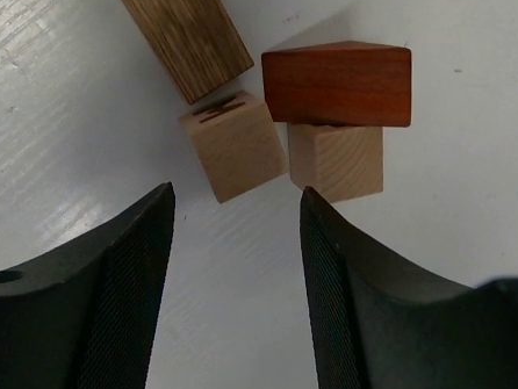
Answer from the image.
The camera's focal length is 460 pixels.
Q: In a straight line, how far is the dark brown rectangular wooden block at <175, 8> from the fingertips?
A: 68 mm.
Q: In a straight line, how far is the reddish-brown wooden wedge at <338, 84> from the fingertips?
A: 61 mm.
Q: In a straight line, how far is the light tan wooden cube at <231, 145> from the fingertips?
A: 21 mm.
